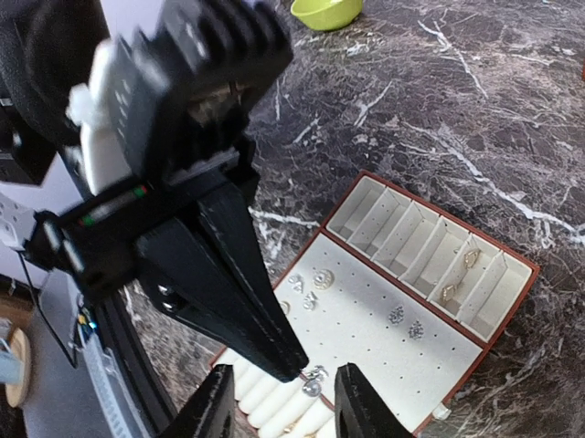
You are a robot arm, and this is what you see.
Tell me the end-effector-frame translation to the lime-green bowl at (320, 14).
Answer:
4.7 centimetres right, 18.3 centimetres up, 38.3 centimetres forward
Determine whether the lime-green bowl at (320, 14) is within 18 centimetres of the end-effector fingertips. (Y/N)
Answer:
N
